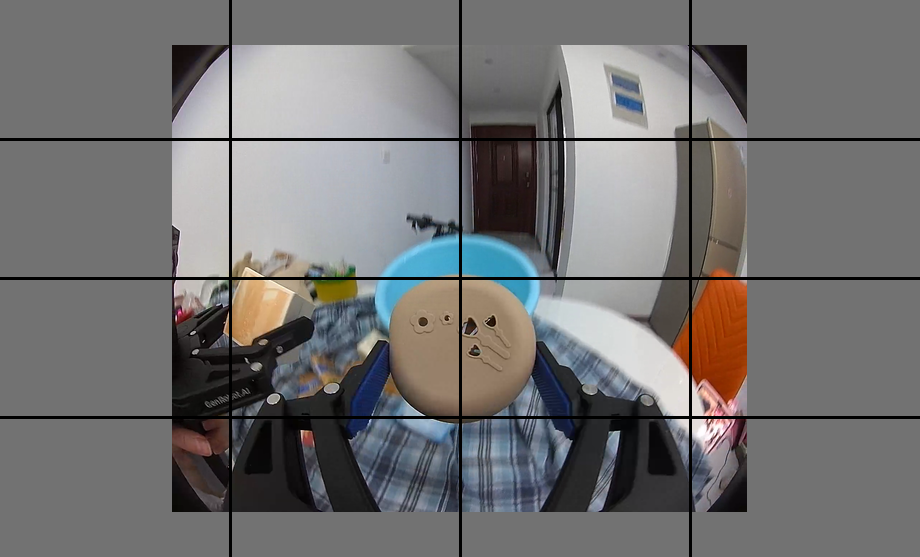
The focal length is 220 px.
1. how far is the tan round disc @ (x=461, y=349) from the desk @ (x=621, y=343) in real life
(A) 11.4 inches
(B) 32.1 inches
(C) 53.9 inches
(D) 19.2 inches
D
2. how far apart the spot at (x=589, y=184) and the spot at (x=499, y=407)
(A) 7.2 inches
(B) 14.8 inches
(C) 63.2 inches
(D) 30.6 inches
C
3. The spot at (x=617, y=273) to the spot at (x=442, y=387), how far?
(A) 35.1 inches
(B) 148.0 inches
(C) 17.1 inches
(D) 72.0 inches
D
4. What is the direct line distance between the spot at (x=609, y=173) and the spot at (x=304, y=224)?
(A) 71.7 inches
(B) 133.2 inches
A
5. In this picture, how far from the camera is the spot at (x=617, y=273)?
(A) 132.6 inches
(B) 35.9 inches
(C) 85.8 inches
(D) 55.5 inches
D
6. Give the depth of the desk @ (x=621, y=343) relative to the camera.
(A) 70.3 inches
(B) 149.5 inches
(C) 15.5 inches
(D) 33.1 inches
C
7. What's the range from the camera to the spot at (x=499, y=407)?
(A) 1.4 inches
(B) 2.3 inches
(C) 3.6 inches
C
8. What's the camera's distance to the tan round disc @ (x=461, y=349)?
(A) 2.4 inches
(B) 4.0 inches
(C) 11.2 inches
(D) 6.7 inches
B
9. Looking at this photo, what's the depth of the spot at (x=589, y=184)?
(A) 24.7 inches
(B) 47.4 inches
B
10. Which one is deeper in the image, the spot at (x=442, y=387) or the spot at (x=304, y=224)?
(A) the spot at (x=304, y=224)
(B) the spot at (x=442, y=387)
A
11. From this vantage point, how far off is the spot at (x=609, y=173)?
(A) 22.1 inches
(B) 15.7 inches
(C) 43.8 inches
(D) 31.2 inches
C
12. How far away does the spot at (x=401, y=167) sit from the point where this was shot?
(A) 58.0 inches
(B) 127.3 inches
A
